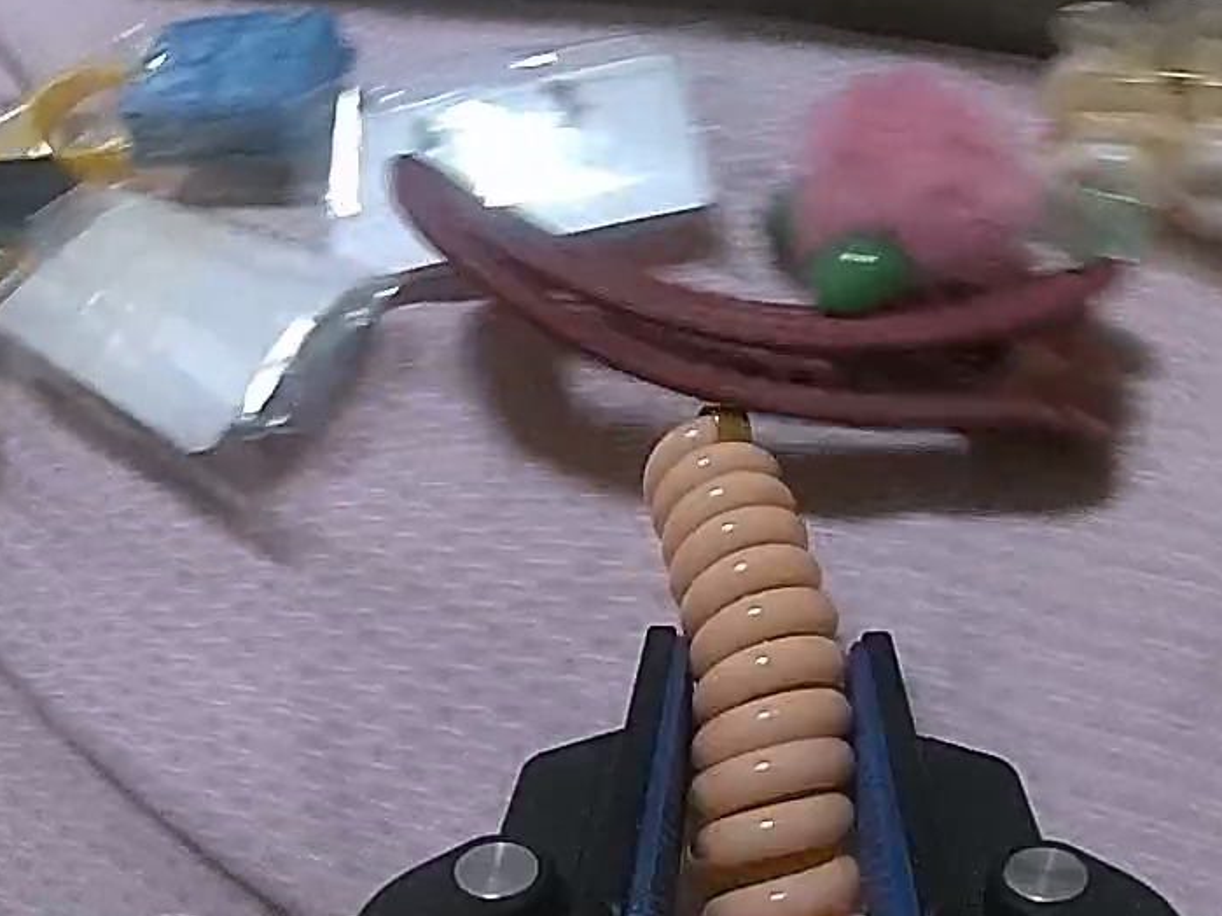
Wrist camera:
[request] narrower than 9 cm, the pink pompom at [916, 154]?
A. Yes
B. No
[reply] A
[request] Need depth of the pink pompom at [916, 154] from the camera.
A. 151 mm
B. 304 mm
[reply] A
